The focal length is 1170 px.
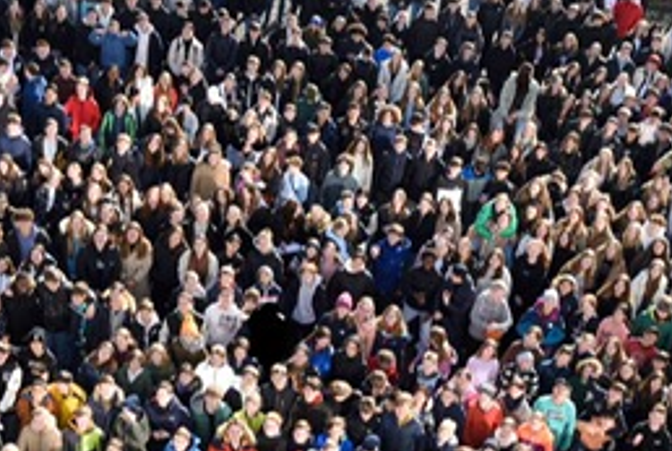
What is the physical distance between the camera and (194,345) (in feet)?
39.5

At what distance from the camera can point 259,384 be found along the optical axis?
1229cm

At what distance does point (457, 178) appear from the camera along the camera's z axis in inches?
643

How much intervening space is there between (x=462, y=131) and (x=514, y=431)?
6.91 m

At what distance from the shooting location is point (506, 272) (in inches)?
555

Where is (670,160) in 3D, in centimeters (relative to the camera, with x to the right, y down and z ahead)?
(468, -88, 1693)

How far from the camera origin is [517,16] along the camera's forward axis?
20.5 m

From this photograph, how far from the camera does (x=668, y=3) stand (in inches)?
1088

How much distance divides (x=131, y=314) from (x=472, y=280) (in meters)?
4.21

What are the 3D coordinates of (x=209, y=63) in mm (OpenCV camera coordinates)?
(-1956, -2456, 18187)

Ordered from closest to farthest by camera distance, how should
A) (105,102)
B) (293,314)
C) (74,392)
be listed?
(74,392) → (293,314) → (105,102)

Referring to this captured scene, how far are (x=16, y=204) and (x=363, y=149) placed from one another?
4.53 m

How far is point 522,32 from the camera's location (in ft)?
67.8

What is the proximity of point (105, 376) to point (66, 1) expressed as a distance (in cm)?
915

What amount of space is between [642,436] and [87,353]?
584 centimetres

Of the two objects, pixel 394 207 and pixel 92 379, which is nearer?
pixel 92 379

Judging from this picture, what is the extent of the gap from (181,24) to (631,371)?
30.8 feet

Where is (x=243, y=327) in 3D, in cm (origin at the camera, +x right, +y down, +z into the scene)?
(-103, 113, 1283)

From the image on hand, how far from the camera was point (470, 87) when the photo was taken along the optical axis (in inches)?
730

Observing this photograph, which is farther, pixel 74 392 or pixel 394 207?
pixel 394 207

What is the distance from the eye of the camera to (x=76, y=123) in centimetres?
1585

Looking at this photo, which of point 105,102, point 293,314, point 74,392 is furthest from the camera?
point 105,102

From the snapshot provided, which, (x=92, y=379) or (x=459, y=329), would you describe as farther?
(x=459, y=329)
